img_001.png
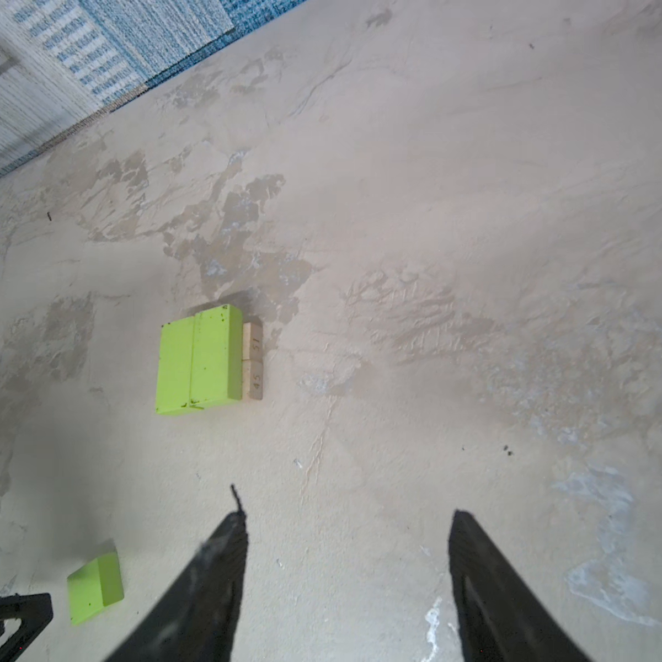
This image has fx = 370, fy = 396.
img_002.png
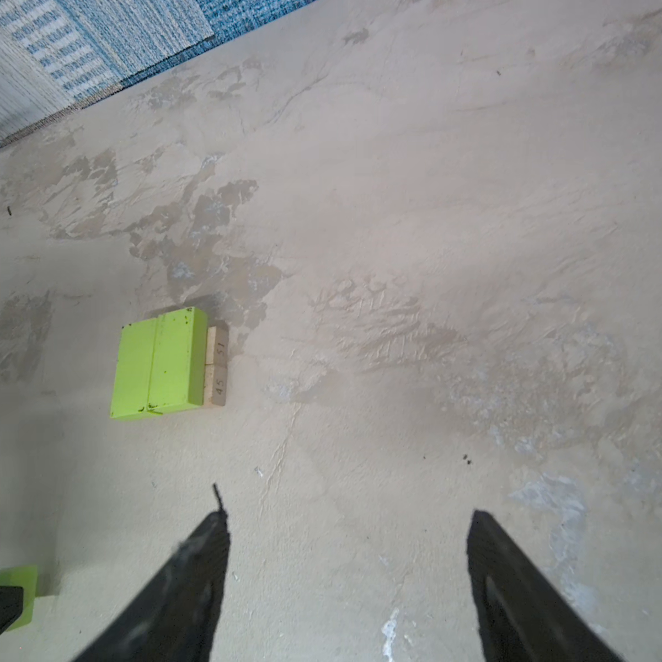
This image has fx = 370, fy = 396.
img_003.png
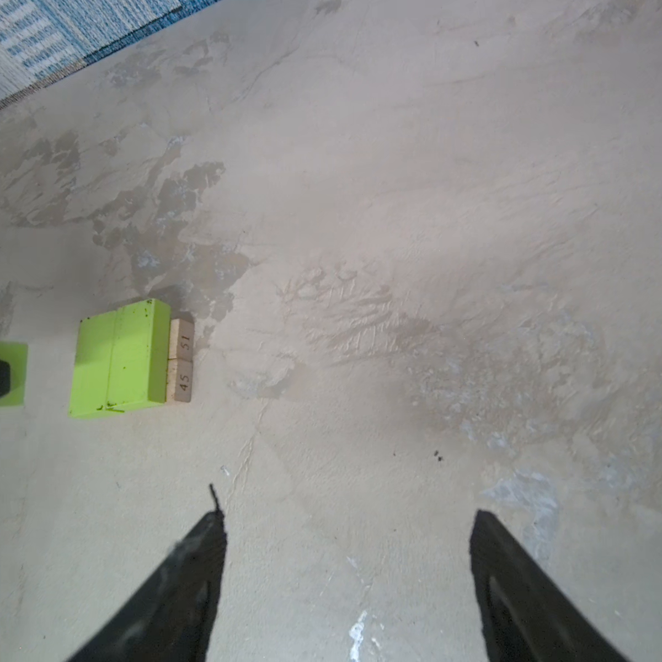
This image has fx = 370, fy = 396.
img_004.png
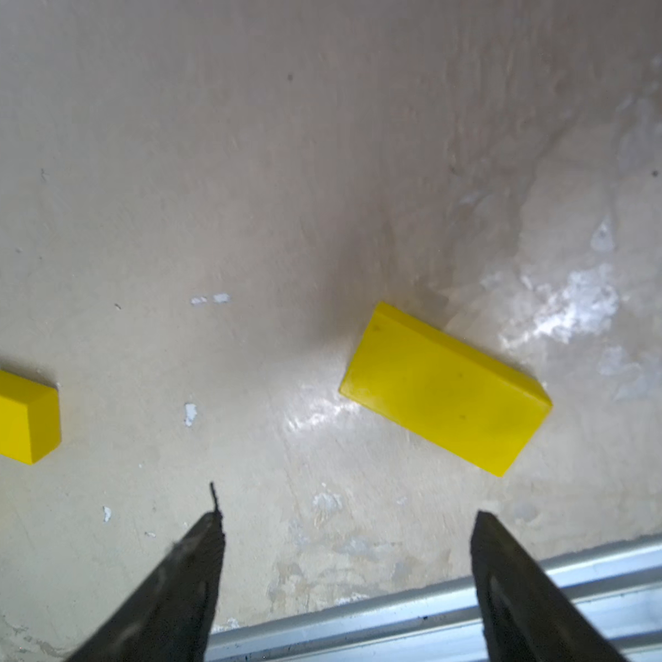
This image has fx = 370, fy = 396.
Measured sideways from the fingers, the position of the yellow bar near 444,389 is 0.032 metres to the right.
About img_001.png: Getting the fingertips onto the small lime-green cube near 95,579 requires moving 0.167 metres to the left, 0.167 metres down and 0.092 metres forward.
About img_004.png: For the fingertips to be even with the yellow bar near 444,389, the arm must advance 0.034 metres.
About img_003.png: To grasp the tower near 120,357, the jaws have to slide left.
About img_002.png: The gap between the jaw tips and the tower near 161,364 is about 0.189 metres.
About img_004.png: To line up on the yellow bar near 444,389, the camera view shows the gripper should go up.
